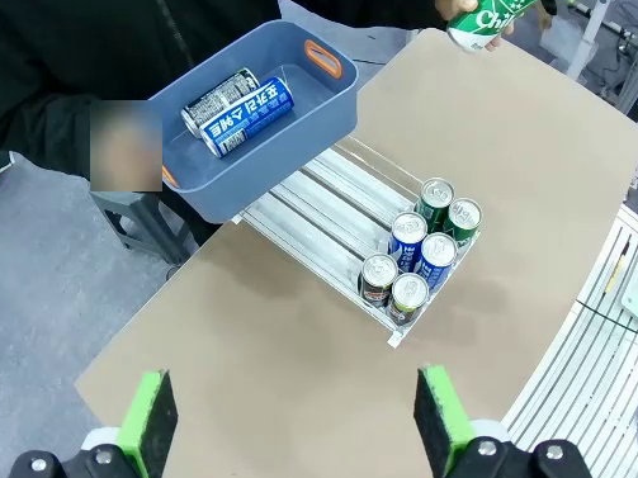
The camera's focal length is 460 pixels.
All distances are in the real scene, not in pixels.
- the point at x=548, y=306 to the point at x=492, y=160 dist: 30.5cm.
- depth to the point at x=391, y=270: 64.4cm.
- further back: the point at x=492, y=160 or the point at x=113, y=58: The point at x=492, y=160.
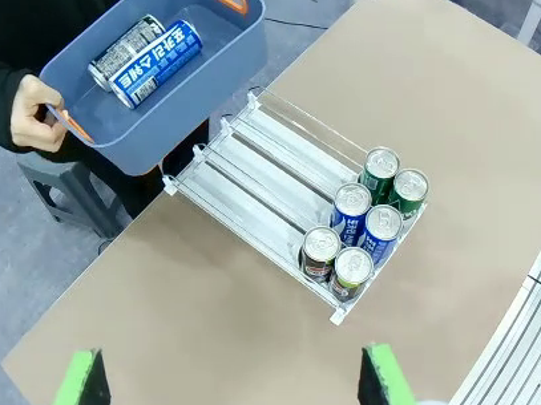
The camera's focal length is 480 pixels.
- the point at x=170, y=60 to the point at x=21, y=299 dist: 143.8cm.
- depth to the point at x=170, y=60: 62.6cm.
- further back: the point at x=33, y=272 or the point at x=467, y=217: The point at x=33, y=272.
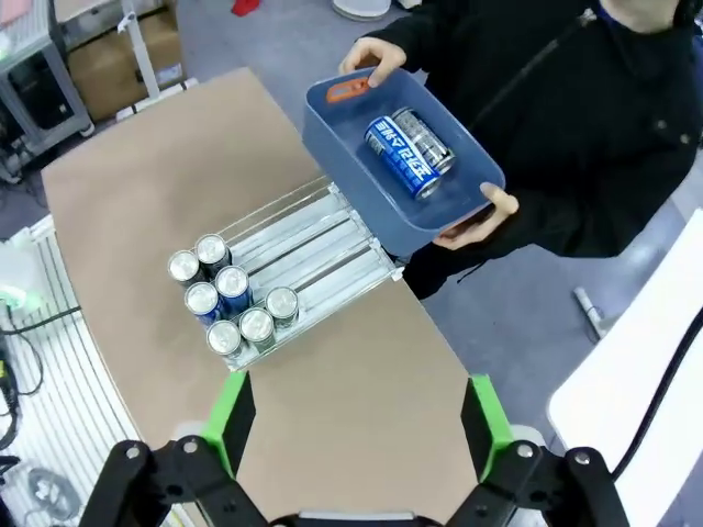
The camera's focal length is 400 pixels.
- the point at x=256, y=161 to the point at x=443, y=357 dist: 57.0cm.
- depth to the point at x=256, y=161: 82.8cm.
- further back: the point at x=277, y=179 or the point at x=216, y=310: The point at x=277, y=179.
